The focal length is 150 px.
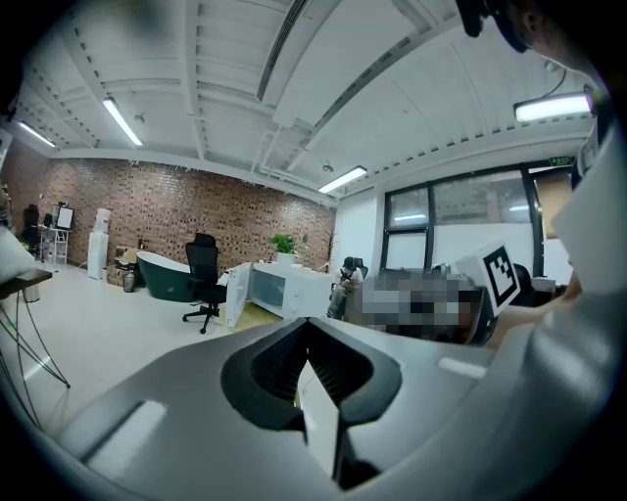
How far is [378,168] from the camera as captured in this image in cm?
257.9

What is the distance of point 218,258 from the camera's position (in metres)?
2.675

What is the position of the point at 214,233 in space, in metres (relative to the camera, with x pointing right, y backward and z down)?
(-1.923, -2.619, -0.312)

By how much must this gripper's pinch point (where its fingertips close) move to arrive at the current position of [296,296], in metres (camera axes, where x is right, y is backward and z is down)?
(-0.074, -0.522, 0.158)

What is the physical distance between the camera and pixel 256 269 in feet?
2.879

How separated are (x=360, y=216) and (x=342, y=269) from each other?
1420mm

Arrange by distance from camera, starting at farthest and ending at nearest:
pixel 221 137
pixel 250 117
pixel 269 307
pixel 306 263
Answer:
pixel 306 263 → pixel 221 137 → pixel 250 117 → pixel 269 307

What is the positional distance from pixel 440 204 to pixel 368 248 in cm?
155.7

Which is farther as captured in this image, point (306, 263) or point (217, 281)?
point (306, 263)

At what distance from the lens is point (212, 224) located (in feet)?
8.520

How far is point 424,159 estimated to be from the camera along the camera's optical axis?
1.858 meters

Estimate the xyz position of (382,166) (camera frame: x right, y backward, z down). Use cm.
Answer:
(138.0, -249.2, -159.9)

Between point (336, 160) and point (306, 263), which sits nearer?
point (336, 160)

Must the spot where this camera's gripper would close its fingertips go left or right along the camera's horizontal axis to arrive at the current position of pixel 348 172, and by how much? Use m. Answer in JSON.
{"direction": "right", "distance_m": 0.598}

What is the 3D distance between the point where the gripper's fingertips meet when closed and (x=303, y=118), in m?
2.044

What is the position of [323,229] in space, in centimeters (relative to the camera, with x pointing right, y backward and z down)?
(32.5, -382.4, -51.4)

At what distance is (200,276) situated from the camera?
165.6cm

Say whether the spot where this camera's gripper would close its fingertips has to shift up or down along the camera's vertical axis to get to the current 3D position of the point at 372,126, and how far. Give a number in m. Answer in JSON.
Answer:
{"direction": "up", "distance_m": 1.759}

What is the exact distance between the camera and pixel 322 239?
382.0 centimetres

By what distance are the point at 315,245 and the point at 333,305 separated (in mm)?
1946

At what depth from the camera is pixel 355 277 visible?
2329 millimetres

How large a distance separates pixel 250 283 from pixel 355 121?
230.5 centimetres

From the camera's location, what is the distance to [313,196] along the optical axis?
3.544 metres

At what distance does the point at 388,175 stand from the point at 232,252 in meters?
3.445

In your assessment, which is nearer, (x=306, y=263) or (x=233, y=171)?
(x=233, y=171)

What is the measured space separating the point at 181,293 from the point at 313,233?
3.021 meters

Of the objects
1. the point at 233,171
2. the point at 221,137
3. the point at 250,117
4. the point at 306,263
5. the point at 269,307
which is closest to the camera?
the point at 269,307
